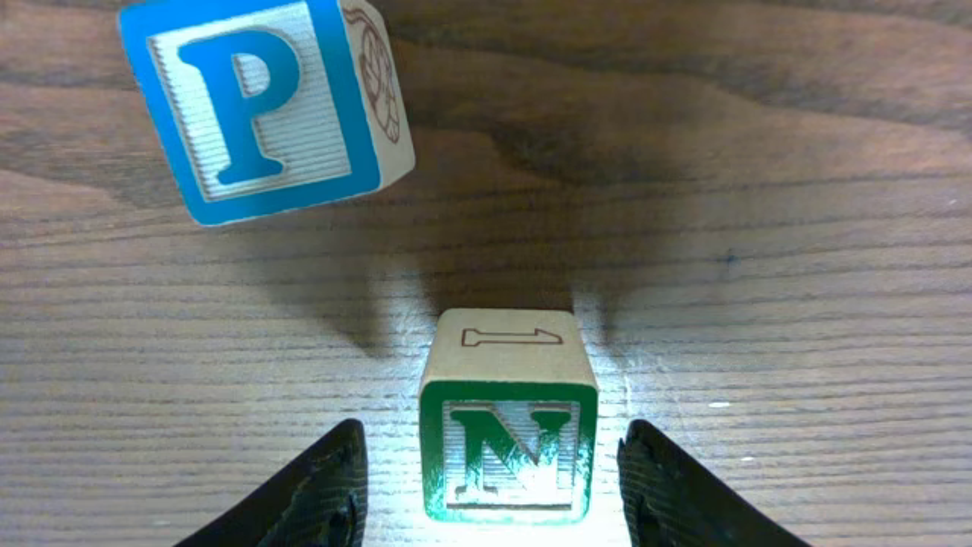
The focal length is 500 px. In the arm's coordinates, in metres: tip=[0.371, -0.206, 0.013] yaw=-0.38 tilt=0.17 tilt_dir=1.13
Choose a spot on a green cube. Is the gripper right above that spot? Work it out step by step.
Green cube: at (508, 400)
Where the gripper would land: (484, 448)
Error right in the picture ≈ 0.003 m
Error up in the picture ≈ 0.016 m
Picture right, in the arm's axes = (cos(yaw), sin(yaw)) = (cos(-0.38), sin(-0.38)) = (0.929, -0.371)
Picture up, in the arm's axes = (-sin(yaw), cos(yaw)) = (0.371, 0.929)
Move = error right · picture right + error up · picture up = 0.003 · (0.929, -0.371) + 0.016 · (0.371, 0.929) = (0.009, 0.014) m
Goal = tip + move = (0.371, -0.206) + (0.009, 0.014) = (0.380, -0.192) m
Length of the move = √(0.009² + 0.014²) = 0.017 m
Lined up (within 0.02 m)? 0.017 < 0.02, so yes
